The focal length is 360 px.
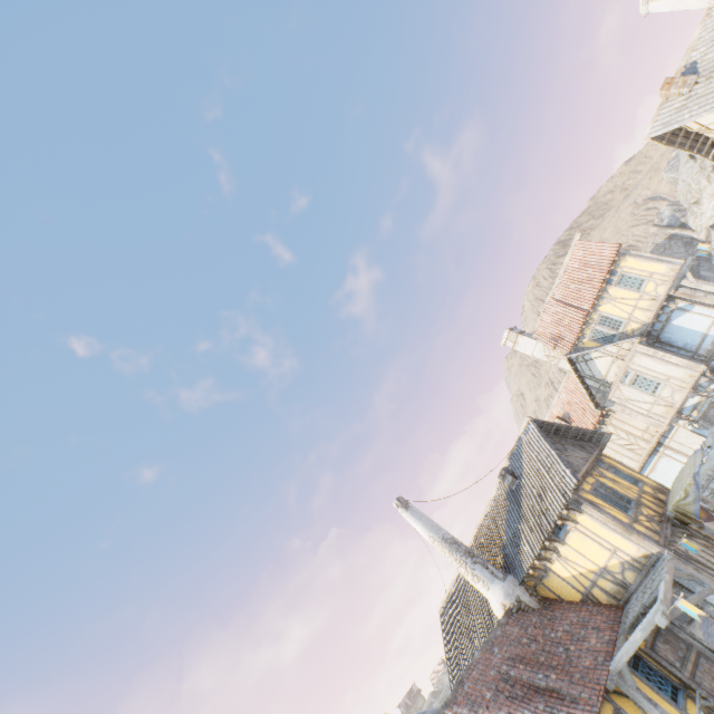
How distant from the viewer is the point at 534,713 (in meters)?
9.73

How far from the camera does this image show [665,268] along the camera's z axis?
63.5ft

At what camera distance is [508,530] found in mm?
16406

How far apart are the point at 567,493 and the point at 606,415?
1237 cm

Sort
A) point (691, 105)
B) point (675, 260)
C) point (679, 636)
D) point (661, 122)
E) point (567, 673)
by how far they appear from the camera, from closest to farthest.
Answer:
point (567, 673) < point (679, 636) < point (691, 105) < point (661, 122) < point (675, 260)

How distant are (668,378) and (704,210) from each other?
42.2 m

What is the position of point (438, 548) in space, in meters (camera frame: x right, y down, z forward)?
(3.80, 8.88, 16.56)

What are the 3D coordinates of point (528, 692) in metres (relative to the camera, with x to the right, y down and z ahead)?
(5.03, 9.85, 10.49)

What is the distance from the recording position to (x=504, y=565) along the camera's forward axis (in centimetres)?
1600

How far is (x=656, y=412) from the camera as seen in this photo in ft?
65.2

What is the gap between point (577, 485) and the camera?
556 inches

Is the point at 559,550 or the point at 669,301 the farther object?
the point at 669,301

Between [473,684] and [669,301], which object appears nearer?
[473,684]

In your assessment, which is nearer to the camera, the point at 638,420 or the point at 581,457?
the point at 581,457

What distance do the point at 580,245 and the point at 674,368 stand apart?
925cm

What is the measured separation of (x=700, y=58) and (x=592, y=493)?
1767 centimetres

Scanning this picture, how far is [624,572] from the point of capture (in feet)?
41.2

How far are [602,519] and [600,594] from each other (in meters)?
2.88

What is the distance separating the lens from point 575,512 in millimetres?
13312

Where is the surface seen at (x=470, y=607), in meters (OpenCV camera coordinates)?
(5.69, 12.60, 17.95)

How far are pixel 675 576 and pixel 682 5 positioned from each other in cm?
2185

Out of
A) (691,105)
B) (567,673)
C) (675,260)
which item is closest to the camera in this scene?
(567,673)

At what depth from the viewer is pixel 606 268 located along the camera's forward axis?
20.9 m
